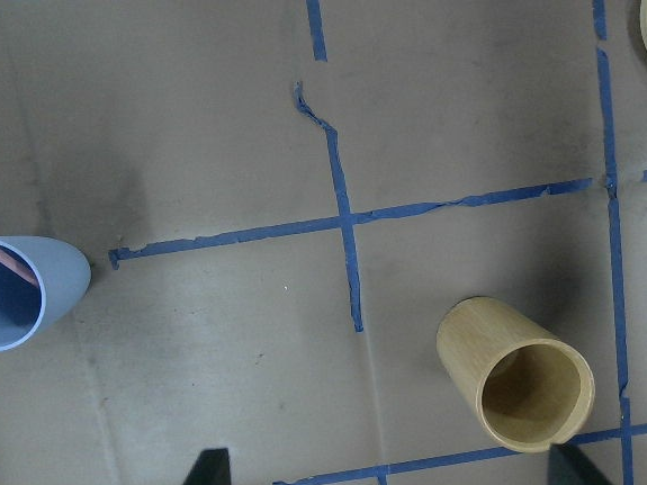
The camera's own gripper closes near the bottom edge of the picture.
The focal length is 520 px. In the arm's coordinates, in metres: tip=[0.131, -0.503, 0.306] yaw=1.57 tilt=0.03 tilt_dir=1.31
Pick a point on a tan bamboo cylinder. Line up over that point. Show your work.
Tan bamboo cylinder: pixel (518, 388)
Where the gripper would land: (353, 300)
Error right in the image ~ 0.136 m
Error up in the image ~ -0.071 m
Image right, in the arm's axes = (cos(yaw), sin(yaw)) = (cos(1.57), sin(1.57)) = (0.001, 1.000)
Image up, in the arm's axes = (-sin(yaw), cos(yaw)) = (-1.000, 0.001)
Move = error right * image right + error up * image up = 0.136 * (0.001, 1.000) + (-0.071) * (-1.000, 0.001) = (0.071, 0.136) m
Goal = tip + move = (0.131, -0.503) + (0.071, 0.136) = (0.202, -0.367) m
Length of the move = sqrt(0.071**2 + 0.136**2) = 0.153 m
Lined up before moving (within 0.02 m)? 0.153 >= 0.02, so no
